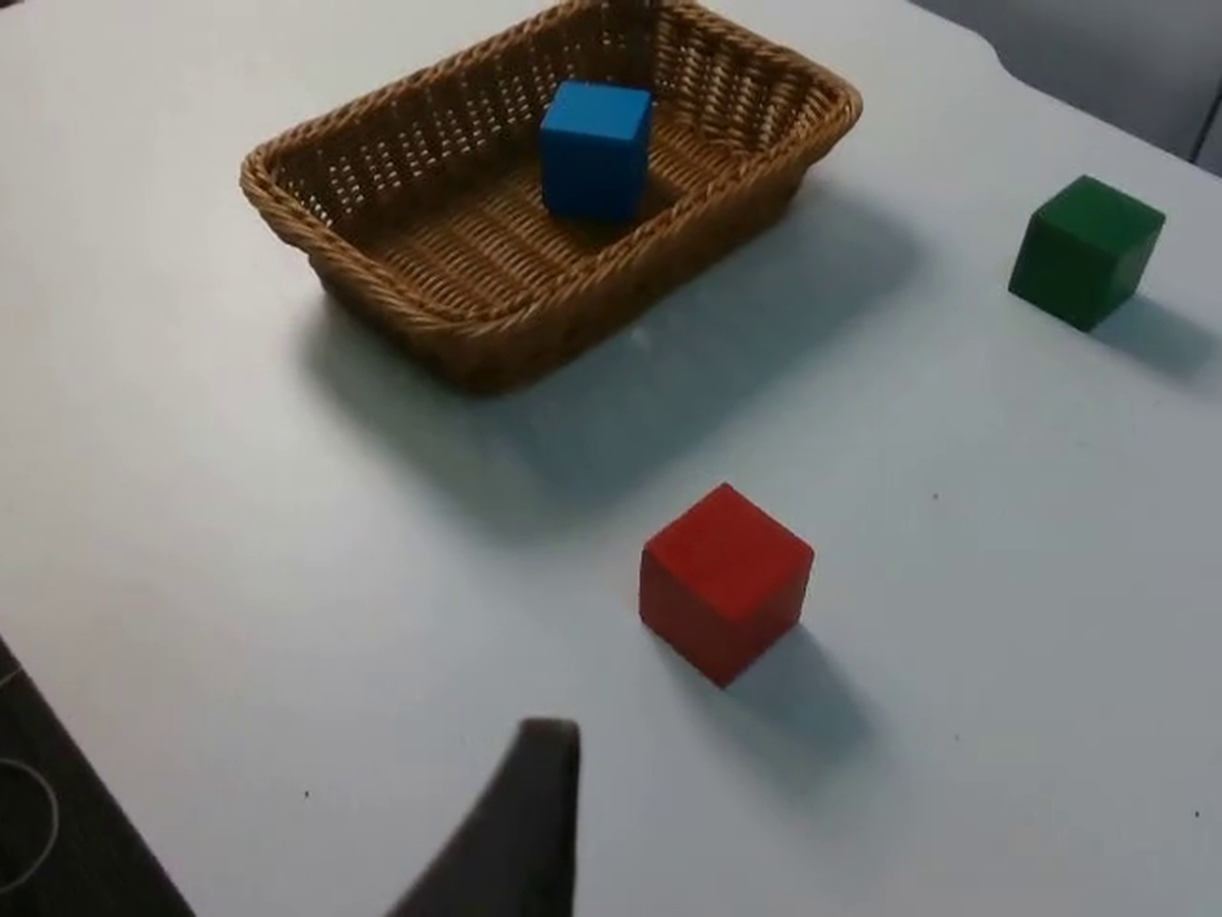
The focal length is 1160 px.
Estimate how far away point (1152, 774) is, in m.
0.45
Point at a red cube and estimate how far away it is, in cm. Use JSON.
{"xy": [722, 572], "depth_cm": 44.6}
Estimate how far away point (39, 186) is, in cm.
68.3
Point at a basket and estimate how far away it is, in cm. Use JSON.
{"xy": [405, 191], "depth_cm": 65.2}
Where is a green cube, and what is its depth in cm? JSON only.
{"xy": [1089, 247], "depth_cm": 58.1}
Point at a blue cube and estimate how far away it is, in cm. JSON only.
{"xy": [596, 125], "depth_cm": 61.5}
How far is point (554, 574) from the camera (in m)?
0.51
